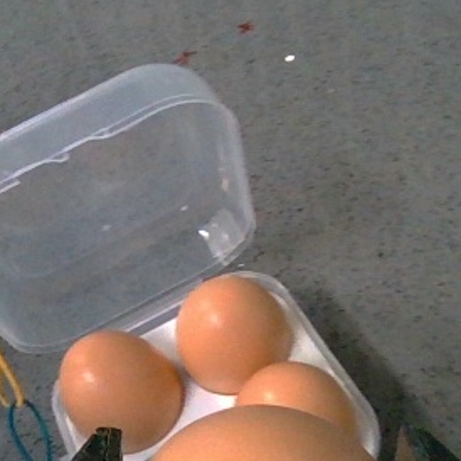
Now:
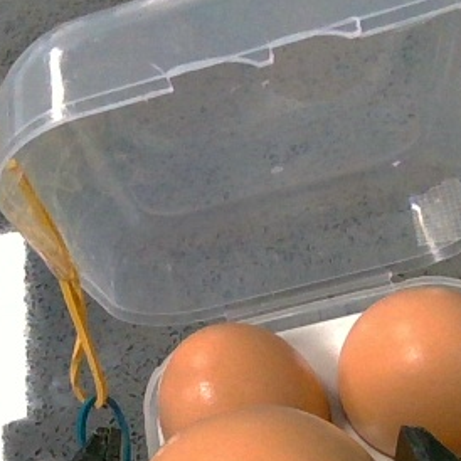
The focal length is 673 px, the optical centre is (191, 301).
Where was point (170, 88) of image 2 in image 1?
[17, 182]
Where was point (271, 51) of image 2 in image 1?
[66, 153]
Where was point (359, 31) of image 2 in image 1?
[107, 134]
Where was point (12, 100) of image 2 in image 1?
out of view
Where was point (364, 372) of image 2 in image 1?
[189, 340]
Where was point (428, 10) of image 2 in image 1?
[140, 118]
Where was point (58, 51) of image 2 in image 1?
out of view
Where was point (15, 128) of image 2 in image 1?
out of view
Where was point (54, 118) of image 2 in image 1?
out of view
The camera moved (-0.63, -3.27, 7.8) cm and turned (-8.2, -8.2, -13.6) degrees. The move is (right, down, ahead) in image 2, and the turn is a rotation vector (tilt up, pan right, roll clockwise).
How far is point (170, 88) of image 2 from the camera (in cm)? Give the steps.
Same point in image 1: (17, 182)
Lens distortion: small
Corrected for the turn = (17, 182) rotated by (8.2, 8.2, 13.6) degrees = (156, 57)
Shift in y = 57 - 88 = -31 px
Pixels from centre = 57 - 301 = -244 px
Depth = (focal length · move down - pixels from centre · move ahead) / shift = (673 · (-3.27) - (-244) · 7.8) / (-31) = (-2200.71 - (-1903.2)) / (-31) = -297.51 / (-31) = 9.6 cm
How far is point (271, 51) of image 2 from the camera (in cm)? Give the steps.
Same point in image 1: (66, 153)
Lens distortion: small
Corrected for the turn = (66, 153) rotated by (8.2, 8.2, 13.6) degrees = (211, 36)
Shift in x = 211 - 271 = -60 px
Pixels from centre = 211 - 191 = 20 px
Depth = (focal length · move right - pixels from centre · move ahead) / shift = (673 · (-0.63) - 20 · 7.8) / (-60) = (-423.99 - 156) / (-60) = -579.99 / (-60) = 9.7 cm
